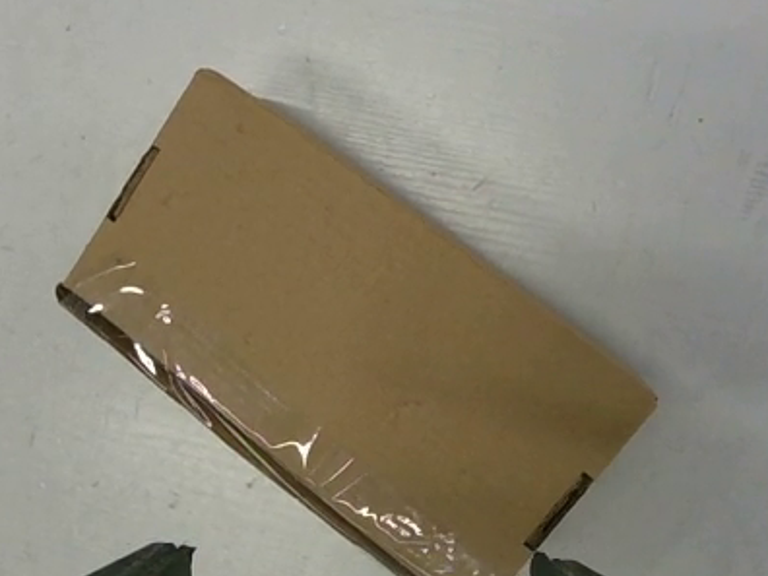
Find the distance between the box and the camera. Its depth is about 0.243 m.
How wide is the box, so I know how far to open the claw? Approximately 0.099 m.
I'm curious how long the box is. Maybe 0.175 m.
